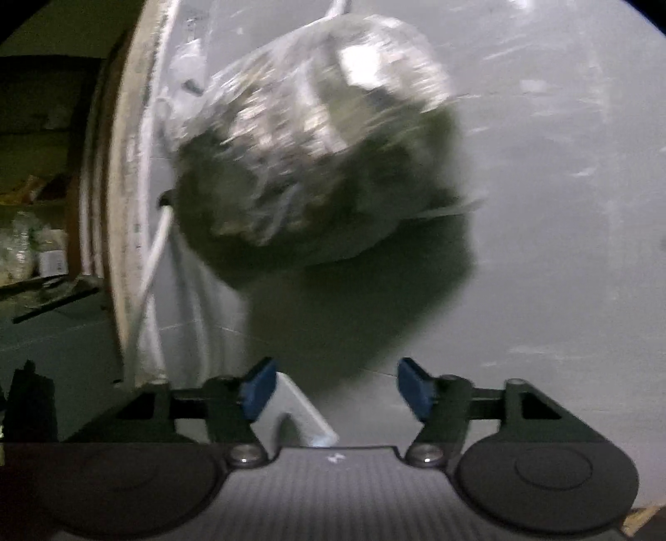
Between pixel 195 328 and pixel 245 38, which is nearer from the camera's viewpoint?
pixel 245 38

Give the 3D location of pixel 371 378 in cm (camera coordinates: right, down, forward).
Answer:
(3.6, 10.6, 38.4)

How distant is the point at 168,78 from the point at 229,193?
1.308 ft

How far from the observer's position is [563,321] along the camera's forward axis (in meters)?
0.258

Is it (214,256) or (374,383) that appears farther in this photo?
(374,383)

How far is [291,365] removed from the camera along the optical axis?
44.9 cm

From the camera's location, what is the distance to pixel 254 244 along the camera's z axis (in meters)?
0.255

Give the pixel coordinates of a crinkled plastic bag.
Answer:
(316, 137)

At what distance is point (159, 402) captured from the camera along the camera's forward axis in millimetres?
72

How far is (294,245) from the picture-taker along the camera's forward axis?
25.2cm

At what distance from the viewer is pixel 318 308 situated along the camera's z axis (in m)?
0.400

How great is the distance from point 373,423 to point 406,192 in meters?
0.310

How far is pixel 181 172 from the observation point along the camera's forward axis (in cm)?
23.5

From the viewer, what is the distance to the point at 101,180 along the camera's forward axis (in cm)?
41.9

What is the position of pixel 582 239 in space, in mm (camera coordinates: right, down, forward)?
(232, -55, 231)

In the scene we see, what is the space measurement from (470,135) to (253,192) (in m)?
0.216

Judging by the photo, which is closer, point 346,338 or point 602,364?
point 602,364

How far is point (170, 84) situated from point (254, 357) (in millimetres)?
508
